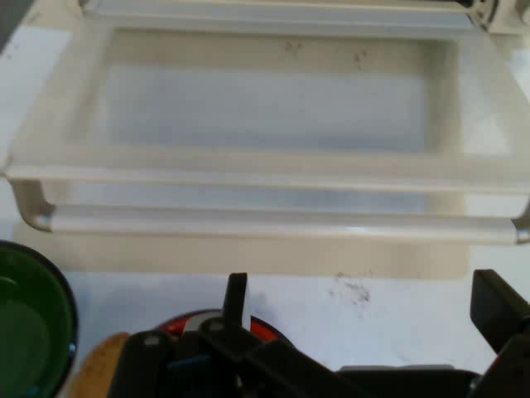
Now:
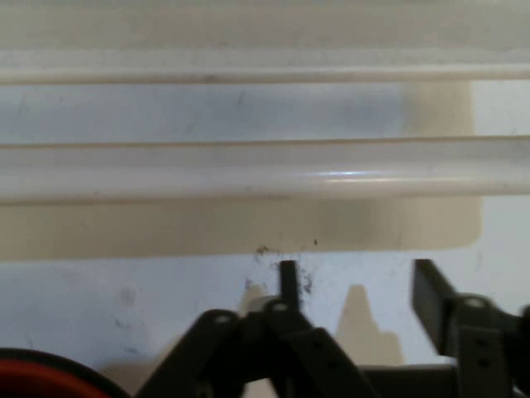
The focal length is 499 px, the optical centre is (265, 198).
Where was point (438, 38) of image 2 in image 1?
[439, 174]
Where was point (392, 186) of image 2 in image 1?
[419, 237]
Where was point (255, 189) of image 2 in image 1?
[355, 235]
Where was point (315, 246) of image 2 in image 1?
[371, 275]
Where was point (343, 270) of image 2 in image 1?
[387, 289]
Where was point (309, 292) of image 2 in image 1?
[367, 300]
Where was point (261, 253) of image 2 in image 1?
[339, 277]
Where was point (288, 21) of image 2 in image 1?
[375, 165]
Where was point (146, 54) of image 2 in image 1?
[320, 177]
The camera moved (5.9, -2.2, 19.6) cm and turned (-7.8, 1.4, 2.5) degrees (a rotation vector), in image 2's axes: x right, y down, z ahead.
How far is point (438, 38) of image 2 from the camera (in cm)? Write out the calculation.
In image 1: (439, 174)
Lens distortion: small
With the camera's turn undone = (439, 174) rotated by (7.8, -1.4, -2.5) degrees = (426, 98)
Disparity in y = 98 - 38 = 60 px
Pixels from centre = 98 - 198 = -100 px
Depth = (focal length * move down - pixels from centre * move ahead) / disparity = (499 * (-2.2) - (-100) * 19.6) / 60 = (-1097.8 - (-1960)) / 60 = 862.2 / 60 = 14.4 cm
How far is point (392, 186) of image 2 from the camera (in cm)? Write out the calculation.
In image 1: (419, 237)
Lens distortion: small
With the camera's turn undone = (419, 237) rotated by (7.8, -1.4, -2.5) degrees = (406, 162)
Disparity in y = 162 - 186 = -24 px
Pixels from centre = 162 - 198 = -36 px
Depth = (focal length * move down - pixels from centre * move ahead) / disparity = (499 * (-2.2) - (-36) * 19.6) / (-24) = (-1097.8 - (-705.6)) / (-24) = -392.2 / (-24) = 16.3 cm
